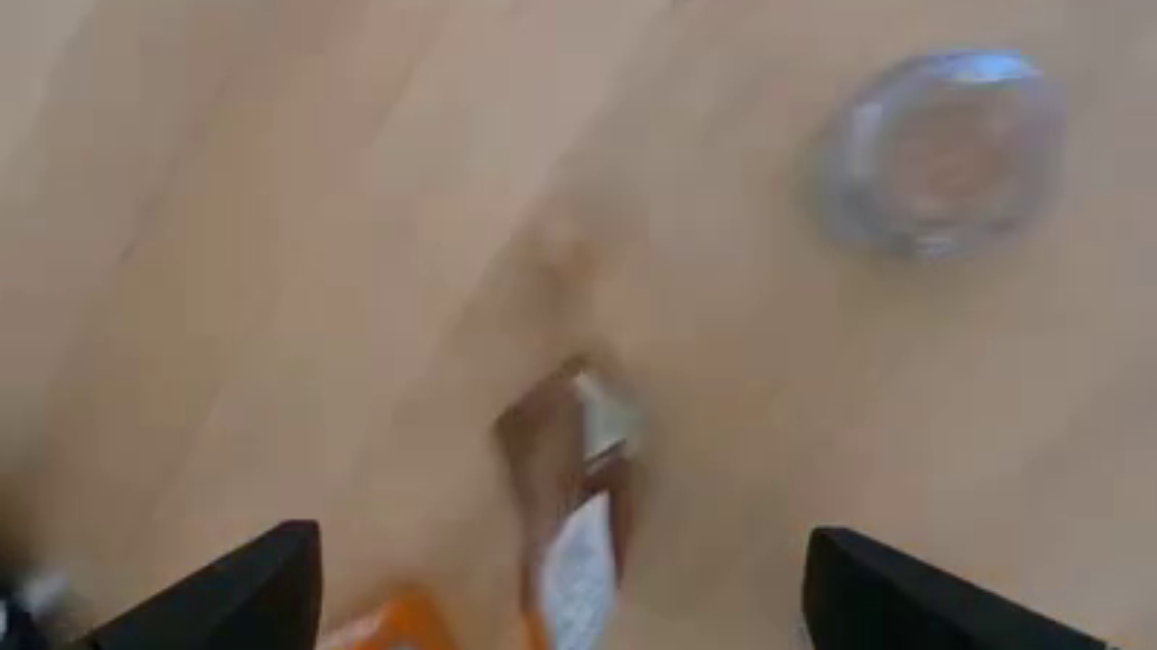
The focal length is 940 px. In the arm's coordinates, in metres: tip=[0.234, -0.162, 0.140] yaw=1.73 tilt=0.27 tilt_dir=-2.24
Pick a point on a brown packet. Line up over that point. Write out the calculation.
Brown packet: pixel (569, 422)
Going straight down, the gripper lands at: (605, 422)
Gap right in the picture ~ -0.007 m
Gap up in the picture ~ 0.002 m
Picture right, in the arm's axes = (cos(yaw), sin(yaw)) = (cos(1.73), sin(1.73)) = (-0.159, 0.987)
Picture up, in the arm's axes = (-sin(yaw), cos(yaw)) = (-0.987, -0.159)
Move = gap right * picture right + gap up * picture up = -0.007 * (-0.159, 0.987) + 0.002 * (-0.987, -0.159) = (-0.001, -0.007) m
Goal = tip + move = (0.234, -0.162) + (-0.001, -0.007) = (0.233, -0.169) m
Length of the move = sqrt((-0.001)**2 + (-0.007)**2) = 0.007 m
Lined up to begin with (within 0.02 m)? 0.007 < 0.02, so yes
